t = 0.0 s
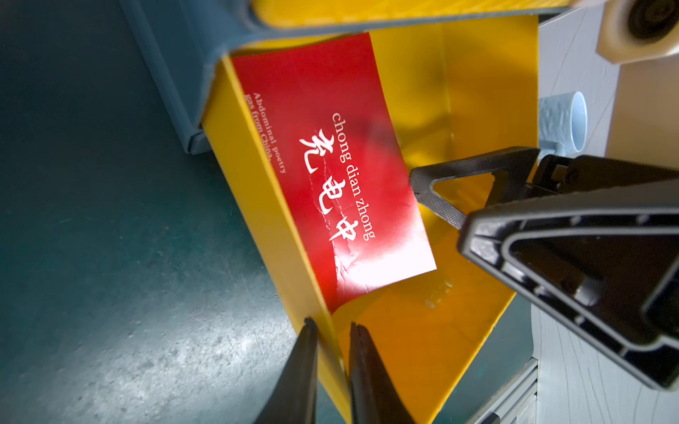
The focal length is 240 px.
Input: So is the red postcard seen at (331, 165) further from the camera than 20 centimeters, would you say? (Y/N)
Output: N
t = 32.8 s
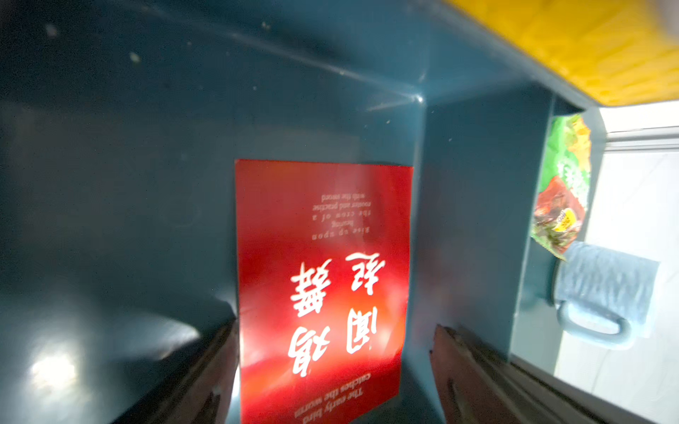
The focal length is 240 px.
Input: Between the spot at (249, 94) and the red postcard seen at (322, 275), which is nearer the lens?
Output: The nearer one is the spot at (249, 94).
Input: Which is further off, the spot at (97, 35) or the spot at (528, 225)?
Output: The spot at (528, 225), by depth.
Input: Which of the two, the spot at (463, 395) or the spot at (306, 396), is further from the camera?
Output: The more distant is the spot at (306, 396).
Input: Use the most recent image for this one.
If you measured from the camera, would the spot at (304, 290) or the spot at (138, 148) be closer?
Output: Going with the spot at (138, 148).
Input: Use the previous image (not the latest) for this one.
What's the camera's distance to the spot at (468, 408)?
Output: I'd estimate 38.5 centimeters.
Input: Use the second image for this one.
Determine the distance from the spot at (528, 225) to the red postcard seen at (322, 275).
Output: They're about 7.9 centimeters apart.
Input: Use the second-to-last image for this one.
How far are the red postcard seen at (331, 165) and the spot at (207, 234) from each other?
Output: Estimated: 10.8 centimeters.
